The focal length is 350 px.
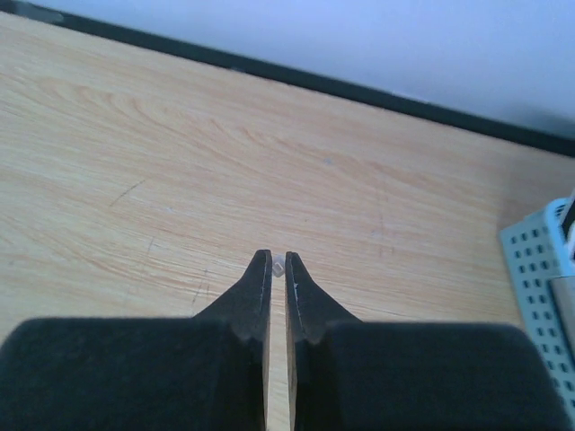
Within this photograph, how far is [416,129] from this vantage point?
0.40 m

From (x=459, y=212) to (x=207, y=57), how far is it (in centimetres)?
34.2

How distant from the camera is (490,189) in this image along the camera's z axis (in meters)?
0.39

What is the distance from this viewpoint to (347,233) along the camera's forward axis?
1.184 ft

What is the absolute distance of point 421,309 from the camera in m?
0.35

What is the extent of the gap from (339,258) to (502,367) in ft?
1.06

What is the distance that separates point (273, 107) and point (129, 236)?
0.20m

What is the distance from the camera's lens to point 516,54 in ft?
1.17

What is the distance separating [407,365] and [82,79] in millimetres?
449

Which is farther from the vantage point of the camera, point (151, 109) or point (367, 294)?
point (151, 109)

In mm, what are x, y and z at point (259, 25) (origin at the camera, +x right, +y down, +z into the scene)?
(-34, -216, 393)

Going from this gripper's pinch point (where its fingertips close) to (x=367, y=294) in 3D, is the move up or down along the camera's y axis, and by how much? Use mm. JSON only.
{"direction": "down", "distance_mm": 57}

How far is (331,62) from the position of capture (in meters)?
0.41

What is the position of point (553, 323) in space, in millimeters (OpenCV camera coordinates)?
(235, 94, 310)

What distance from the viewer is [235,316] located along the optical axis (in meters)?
0.08

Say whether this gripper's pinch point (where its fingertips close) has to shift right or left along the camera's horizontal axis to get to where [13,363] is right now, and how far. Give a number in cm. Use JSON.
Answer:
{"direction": "left", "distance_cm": 1.9}

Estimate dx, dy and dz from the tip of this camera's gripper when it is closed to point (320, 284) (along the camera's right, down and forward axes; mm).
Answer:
(35, 47, 195)

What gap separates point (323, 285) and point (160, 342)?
1.048ft

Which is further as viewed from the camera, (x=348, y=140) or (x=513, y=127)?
(x=513, y=127)

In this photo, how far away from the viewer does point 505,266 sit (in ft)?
1.20

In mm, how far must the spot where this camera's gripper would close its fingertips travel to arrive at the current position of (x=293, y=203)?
217

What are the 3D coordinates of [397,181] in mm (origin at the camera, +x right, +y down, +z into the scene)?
(117, -39, 382)

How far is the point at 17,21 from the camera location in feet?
1.28

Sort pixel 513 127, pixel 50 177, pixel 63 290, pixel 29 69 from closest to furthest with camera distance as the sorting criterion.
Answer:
pixel 63 290
pixel 50 177
pixel 29 69
pixel 513 127

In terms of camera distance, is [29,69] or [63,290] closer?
[63,290]

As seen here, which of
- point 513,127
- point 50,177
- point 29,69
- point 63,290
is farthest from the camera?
point 513,127

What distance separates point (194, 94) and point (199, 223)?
0.15m
